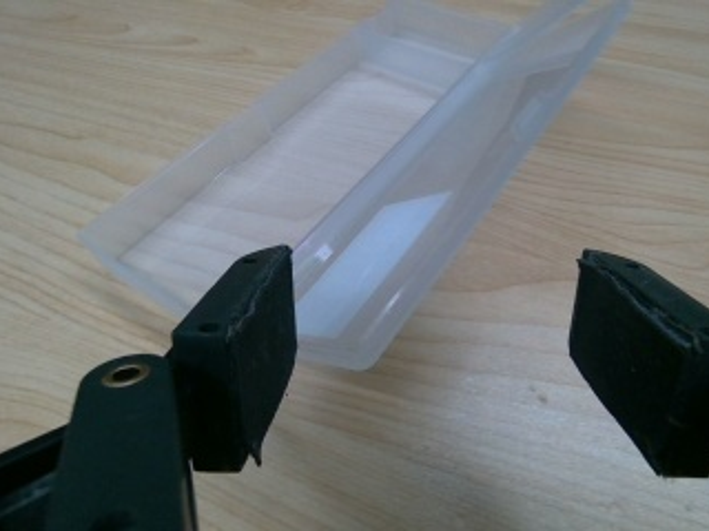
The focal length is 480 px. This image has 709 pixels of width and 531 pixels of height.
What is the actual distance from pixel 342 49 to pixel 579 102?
0.416 ft

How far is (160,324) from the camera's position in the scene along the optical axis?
0.175m

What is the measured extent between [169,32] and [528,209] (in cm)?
24.4

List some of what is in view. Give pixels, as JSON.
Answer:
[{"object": "clear plastic box", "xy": [368, 189]}]

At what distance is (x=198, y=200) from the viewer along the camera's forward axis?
0.211m

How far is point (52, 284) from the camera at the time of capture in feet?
0.625

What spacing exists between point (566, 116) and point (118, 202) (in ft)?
0.684

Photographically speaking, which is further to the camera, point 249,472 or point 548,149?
point 548,149

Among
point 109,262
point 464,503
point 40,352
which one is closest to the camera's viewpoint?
point 464,503

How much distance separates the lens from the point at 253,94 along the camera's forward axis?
25.5 cm

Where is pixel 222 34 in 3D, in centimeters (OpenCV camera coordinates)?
(-7.8, -13.9, 29.5)

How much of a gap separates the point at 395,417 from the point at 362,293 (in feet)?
0.150

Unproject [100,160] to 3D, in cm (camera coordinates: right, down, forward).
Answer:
(-11.7, -4.9, 23.2)

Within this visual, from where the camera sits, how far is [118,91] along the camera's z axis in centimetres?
26.6

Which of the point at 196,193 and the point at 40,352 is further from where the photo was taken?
the point at 196,193

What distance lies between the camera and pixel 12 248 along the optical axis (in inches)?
8.00

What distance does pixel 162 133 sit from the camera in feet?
0.791

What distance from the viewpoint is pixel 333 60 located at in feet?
0.841
